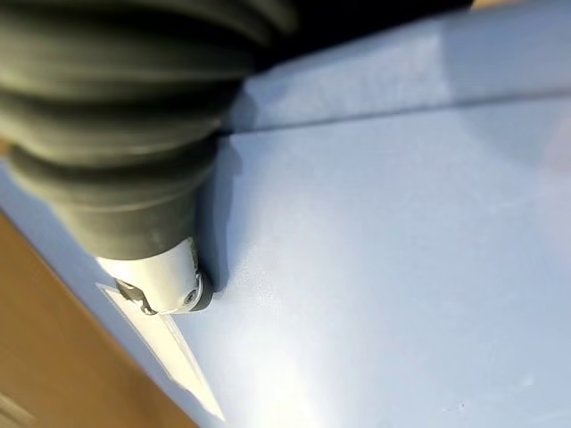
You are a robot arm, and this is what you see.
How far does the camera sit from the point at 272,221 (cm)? Close to 8.3 centimeters.
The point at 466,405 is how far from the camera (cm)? It's roughly 10.4 centimeters from the lens.
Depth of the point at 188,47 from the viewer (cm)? Roughly 4.6 centimeters from the viewpoint.
